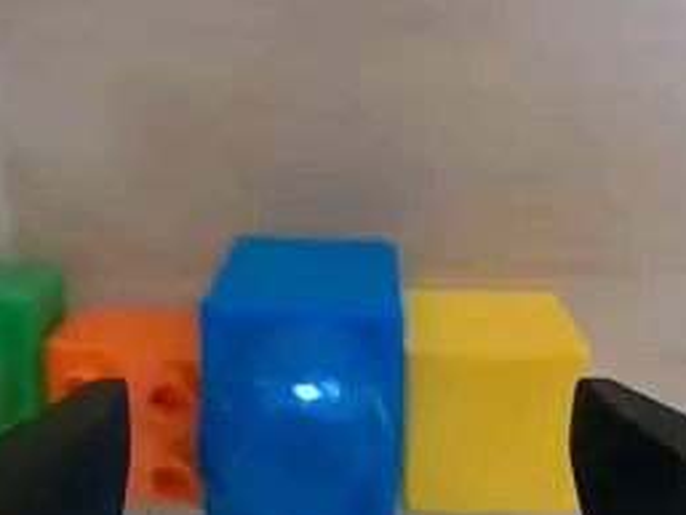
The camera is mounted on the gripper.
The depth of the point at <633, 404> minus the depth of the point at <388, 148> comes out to -6.7 cm.
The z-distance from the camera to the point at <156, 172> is 17.0 cm.
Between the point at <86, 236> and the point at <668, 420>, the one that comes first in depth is the point at <668, 420>.
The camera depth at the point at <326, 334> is 12.0 cm.
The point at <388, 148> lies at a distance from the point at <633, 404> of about 8.1 cm.
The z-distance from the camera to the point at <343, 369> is 11.8 cm.
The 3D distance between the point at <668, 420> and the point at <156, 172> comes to 11.0 cm.
